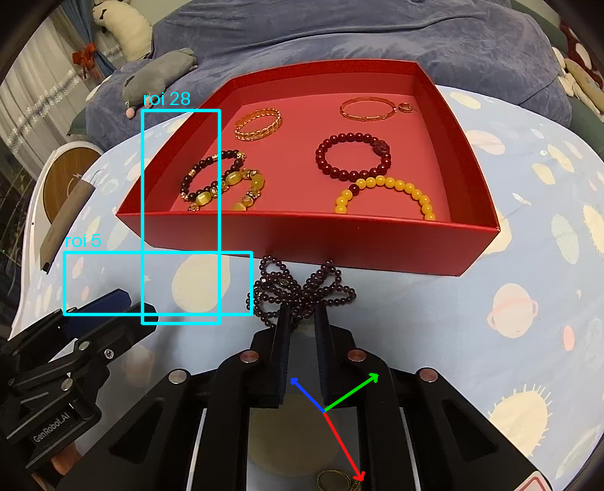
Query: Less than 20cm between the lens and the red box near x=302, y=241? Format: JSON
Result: {"result": true}
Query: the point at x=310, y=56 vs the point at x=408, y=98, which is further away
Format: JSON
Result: {"result": "point at x=310, y=56"}
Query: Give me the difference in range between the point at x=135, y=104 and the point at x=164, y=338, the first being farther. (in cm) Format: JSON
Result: {"result_cm": 55.4}
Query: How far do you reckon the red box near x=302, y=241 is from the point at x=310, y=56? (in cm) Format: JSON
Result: {"result_cm": 74.0}
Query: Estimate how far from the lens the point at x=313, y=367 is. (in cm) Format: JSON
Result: {"result_cm": 11.3}
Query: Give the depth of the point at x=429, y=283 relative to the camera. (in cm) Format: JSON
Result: {"result_cm": 11.9}
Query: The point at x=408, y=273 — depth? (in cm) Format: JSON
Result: {"result_cm": 12.5}
